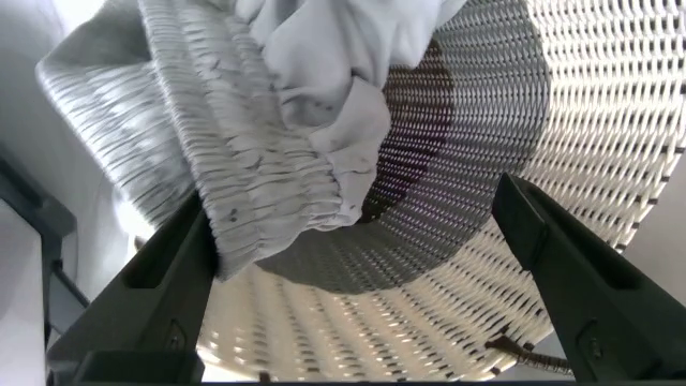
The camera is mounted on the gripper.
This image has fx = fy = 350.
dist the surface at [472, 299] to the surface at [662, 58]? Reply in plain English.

Just about 31.4 cm.

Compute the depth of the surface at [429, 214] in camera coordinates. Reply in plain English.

Depth: 51.8 cm.

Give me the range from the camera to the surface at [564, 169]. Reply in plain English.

Roughly 43.7 cm from the viewpoint.

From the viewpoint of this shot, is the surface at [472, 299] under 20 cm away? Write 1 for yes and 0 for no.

0

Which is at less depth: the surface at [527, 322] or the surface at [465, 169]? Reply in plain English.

That's the surface at [527, 322].

